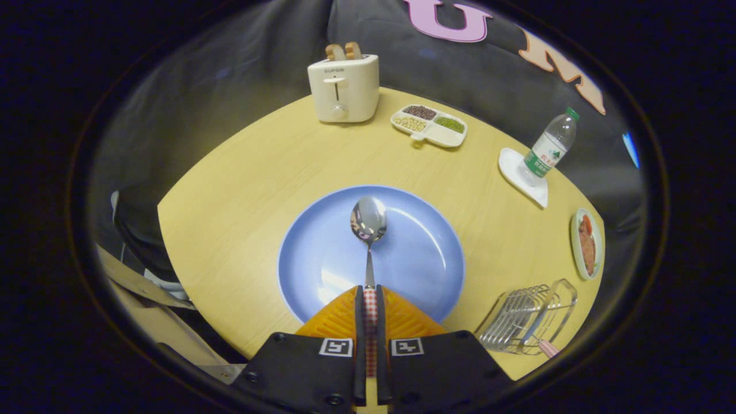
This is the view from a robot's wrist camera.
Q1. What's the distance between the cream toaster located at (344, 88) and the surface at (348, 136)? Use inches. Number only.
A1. 4.6

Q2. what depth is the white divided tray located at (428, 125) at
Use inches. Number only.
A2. 13.6

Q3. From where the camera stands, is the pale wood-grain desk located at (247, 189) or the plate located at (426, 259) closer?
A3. plate

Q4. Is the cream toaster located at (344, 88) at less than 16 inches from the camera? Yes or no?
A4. Yes.

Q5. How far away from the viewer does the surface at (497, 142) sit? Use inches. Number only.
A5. 14.2

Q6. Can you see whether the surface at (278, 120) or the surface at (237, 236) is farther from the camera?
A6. surface at (278, 120)

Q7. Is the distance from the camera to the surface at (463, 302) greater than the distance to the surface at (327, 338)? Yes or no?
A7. Yes.

